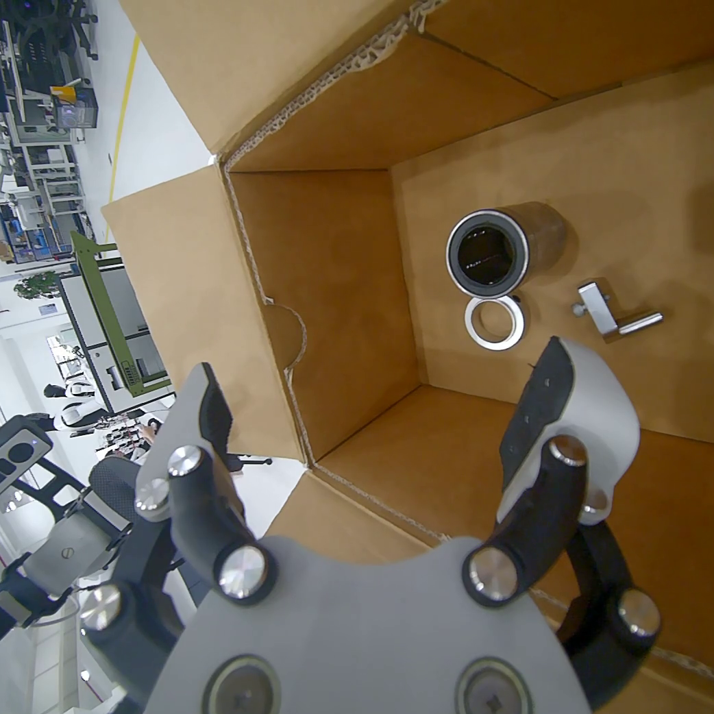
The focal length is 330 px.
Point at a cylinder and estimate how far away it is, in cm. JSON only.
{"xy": [496, 247], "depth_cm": 19.8}
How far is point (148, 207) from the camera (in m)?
0.223
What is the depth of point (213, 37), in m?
0.131
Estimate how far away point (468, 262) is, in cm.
19.9
